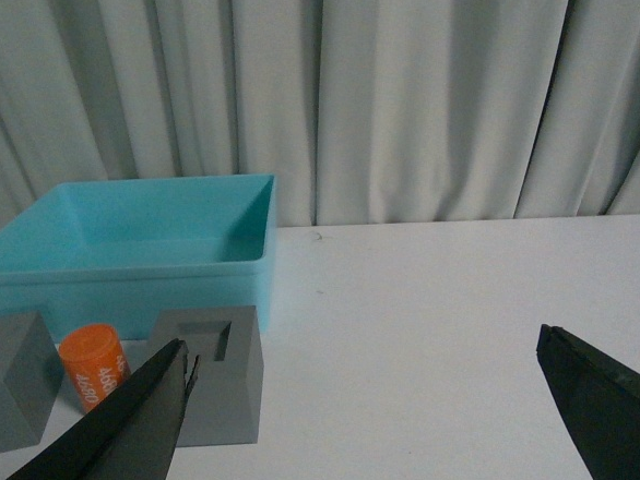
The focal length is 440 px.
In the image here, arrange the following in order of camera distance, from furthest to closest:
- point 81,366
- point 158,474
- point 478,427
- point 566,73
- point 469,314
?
point 566,73 > point 469,314 > point 478,427 > point 81,366 > point 158,474

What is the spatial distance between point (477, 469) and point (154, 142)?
54.6cm

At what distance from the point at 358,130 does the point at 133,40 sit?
1.008 ft

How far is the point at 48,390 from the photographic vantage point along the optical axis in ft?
1.29

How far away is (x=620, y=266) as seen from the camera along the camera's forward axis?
59.2 cm

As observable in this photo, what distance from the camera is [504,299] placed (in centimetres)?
53.7

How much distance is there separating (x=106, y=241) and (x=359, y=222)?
0.40m

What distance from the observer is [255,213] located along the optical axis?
2.125 feet

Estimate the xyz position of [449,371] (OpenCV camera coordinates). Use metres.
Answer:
(0.130, 0.132, 0.437)

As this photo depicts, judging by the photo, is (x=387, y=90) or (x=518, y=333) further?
(x=387, y=90)

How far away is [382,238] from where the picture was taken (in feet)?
2.19

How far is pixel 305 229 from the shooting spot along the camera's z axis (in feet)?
2.28

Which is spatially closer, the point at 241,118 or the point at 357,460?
the point at 357,460

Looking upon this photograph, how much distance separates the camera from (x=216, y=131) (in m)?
0.60

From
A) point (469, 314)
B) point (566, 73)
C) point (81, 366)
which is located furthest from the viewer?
point (566, 73)

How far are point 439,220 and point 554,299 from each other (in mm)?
232

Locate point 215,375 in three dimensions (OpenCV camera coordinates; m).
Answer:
(-0.079, 0.102, 0.324)

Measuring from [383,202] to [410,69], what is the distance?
20.3 cm

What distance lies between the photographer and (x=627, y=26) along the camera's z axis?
21.12 inches

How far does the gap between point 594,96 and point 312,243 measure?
43.3 centimetres

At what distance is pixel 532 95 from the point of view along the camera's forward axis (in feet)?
1.92

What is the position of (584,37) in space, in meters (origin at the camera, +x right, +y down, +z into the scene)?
(0.328, -0.251, 0.544)

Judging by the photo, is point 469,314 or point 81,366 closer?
point 81,366
